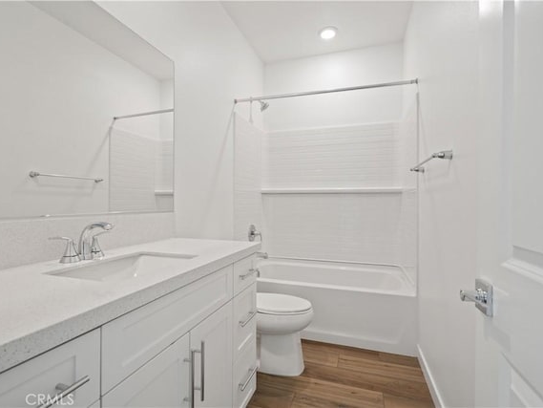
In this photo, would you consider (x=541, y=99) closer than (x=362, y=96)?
Yes

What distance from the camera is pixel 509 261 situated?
517 millimetres

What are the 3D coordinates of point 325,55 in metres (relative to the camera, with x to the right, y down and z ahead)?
(0.60, -1.63, 3.11)

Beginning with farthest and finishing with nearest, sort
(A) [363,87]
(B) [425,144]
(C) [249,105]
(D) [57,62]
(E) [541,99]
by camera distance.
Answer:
(C) [249,105] > (A) [363,87] > (B) [425,144] > (D) [57,62] > (E) [541,99]

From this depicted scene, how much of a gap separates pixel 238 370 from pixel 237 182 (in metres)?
1.61

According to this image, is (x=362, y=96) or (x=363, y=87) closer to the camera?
(x=363, y=87)

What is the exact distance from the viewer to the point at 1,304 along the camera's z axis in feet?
1.87

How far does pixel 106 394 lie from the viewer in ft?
1.96

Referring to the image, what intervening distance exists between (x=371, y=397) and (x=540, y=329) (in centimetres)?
157

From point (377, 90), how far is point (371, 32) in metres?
0.53

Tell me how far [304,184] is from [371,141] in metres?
0.83

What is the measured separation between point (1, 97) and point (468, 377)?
1.97 meters

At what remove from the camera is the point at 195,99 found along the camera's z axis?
191 centimetres

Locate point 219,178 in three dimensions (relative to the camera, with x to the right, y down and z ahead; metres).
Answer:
(-0.42, -0.21, 2.26)

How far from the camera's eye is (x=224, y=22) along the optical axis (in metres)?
2.36

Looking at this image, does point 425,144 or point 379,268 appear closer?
point 425,144

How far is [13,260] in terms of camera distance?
0.88 m

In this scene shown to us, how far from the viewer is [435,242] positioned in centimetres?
164

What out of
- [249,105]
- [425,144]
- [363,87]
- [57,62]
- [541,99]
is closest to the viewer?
[541,99]

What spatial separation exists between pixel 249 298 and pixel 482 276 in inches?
41.3

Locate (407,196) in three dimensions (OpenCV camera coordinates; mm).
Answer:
(1219, -69, 2564)

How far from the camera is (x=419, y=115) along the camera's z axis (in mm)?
2191

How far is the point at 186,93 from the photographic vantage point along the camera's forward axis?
1809 mm
